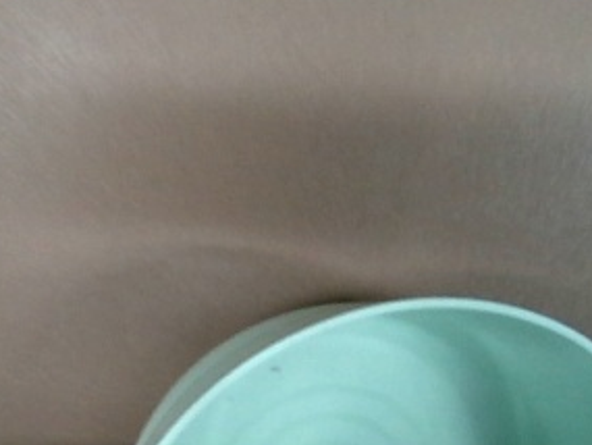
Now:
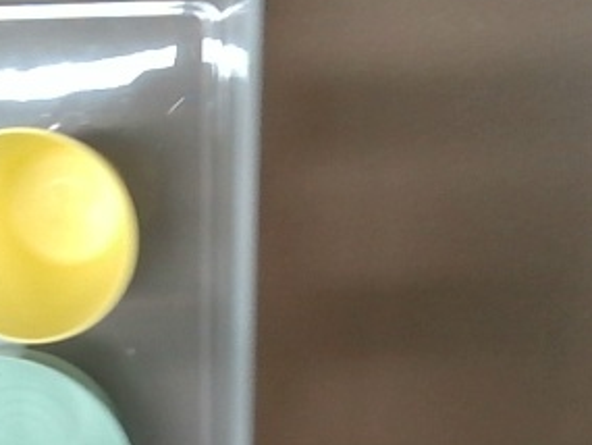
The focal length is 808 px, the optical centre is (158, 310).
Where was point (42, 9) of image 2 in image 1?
out of view
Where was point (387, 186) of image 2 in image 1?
out of view
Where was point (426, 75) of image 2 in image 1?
[82, 218]
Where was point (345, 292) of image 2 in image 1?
out of view
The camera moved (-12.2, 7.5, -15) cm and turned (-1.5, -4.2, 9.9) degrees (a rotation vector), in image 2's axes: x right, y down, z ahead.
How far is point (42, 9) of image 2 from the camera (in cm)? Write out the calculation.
Match in image 1: out of view, so can't triangulate
Estimated depth ≈ 34.2 cm
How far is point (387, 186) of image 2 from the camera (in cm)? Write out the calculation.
Match in image 1: out of view, so can't triangulate
Estimated depth ≈ 35.2 cm
